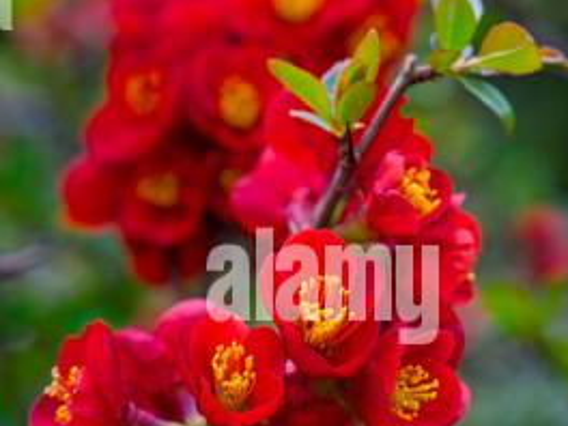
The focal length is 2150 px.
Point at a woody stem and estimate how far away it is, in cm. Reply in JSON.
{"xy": [368, 136], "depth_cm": 54.5}
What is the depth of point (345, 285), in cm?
53.5
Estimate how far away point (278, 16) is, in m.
0.69
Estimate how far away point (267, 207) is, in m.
0.60
